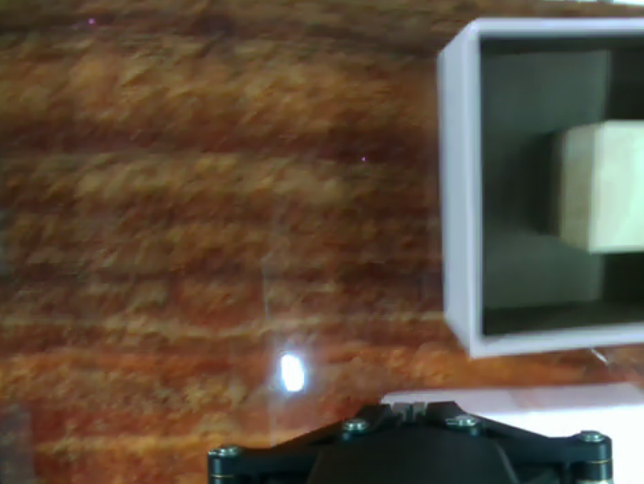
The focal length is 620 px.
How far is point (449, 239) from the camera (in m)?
0.334
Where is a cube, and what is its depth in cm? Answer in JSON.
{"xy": [641, 185], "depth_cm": 29.9}
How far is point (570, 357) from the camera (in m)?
0.375
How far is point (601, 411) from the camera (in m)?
0.348
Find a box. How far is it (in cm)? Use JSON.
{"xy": [459, 190], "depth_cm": 29.9}
